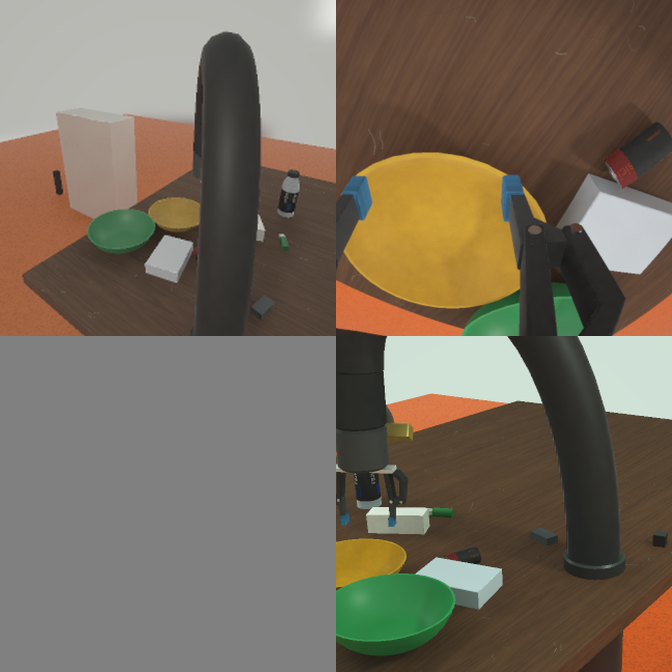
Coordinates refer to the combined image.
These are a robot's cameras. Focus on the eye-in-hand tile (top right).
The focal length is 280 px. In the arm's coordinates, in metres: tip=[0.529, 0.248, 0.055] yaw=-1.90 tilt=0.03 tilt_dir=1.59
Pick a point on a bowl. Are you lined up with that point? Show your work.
Bowl: at (436, 231)
Spot straight below the gripper: (441, 157)
Error right in the image ≈ -0.013 m
Error up in the image ≈ -0.083 m
Image right, in the arm's axes = (cos(yaw), sin(yaw)) = (cos(-1.90), sin(-1.90)) = (-0.323, -0.946)
Image up, in the arm's axes = (-sin(yaw), cos(yaw)) = (0.946, -0.323)
Move = error right × image right + error up × image up = -0.013 × (-0.323, -0.946) + (-0.083) × (0.946, -0.323) = (-0.074, 0.039) m
New position = tip + move = (0.529, 0.248) + (-0.074, 0.039) = (0.455, 0.287) m
Length of the move = √((-0.074)² + 0.039²) = 0.084 m
Lined up (within 0.02 m)? 0.084 ≥ 0.02, so no
